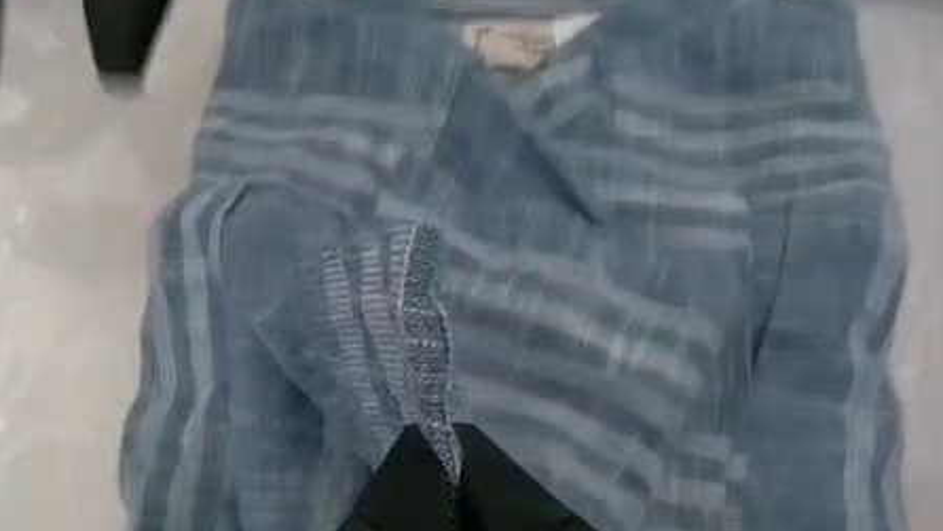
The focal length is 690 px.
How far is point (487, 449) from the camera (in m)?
0.09
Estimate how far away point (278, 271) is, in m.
0.23
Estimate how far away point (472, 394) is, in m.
0.22
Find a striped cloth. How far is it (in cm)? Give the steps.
Location: (561, 252)
Opposite edges: (154, 277), (900, 275)
Size in the image = √((900 - 154)² + (277 - 275)²) = 746 px
True size ≈ 24.9 cm
Depth = focal length × true size / size in the image = 690 × 24.9 / 746 = 23.0 cm
